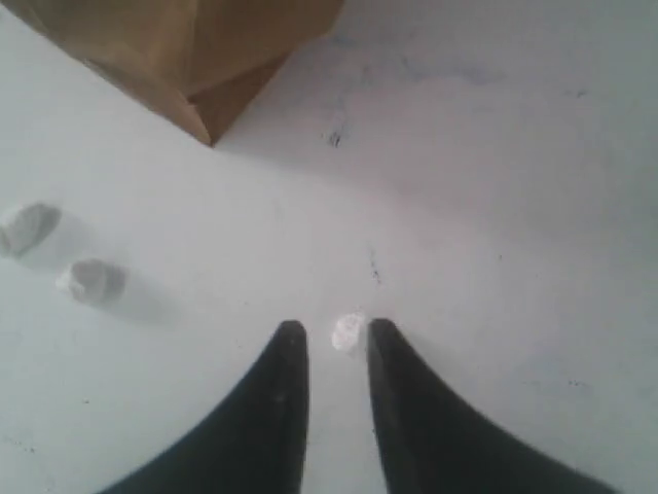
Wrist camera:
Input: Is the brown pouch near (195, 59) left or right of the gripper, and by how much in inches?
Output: 1.9 in left
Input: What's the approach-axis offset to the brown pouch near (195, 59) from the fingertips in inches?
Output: 3.8 in
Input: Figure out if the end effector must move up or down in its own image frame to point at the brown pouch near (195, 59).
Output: up
